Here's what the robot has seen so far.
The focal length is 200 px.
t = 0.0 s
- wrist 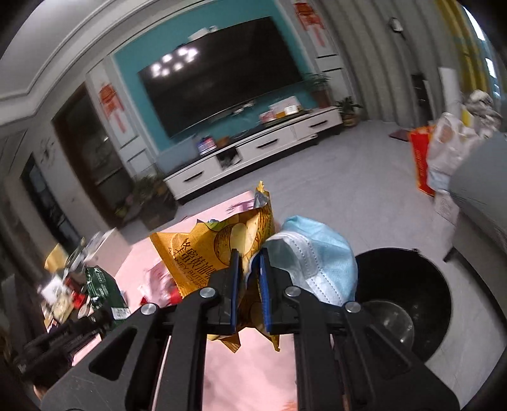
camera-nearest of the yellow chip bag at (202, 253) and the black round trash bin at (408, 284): The yellow chip bag
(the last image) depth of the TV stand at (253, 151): 1.96 m
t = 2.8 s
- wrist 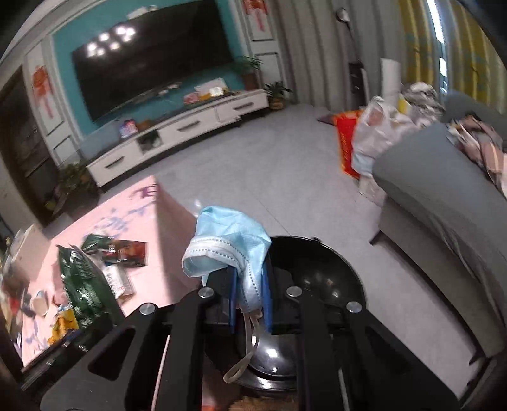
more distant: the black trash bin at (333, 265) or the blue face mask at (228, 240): The black trash bin
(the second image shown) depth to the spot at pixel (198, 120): 1.77 m
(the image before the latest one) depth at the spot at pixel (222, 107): 1.94 m
